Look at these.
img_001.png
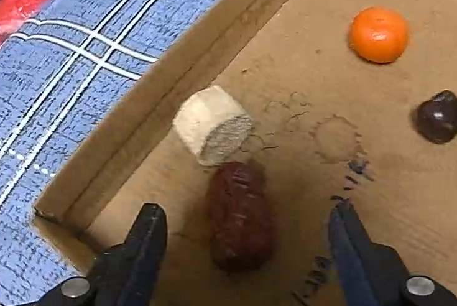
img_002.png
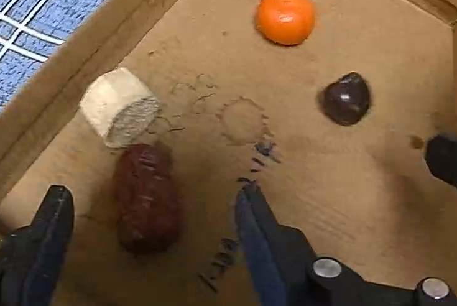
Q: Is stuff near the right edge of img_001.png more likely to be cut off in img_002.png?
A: No
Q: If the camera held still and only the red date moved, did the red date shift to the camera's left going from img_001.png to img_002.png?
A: Yes
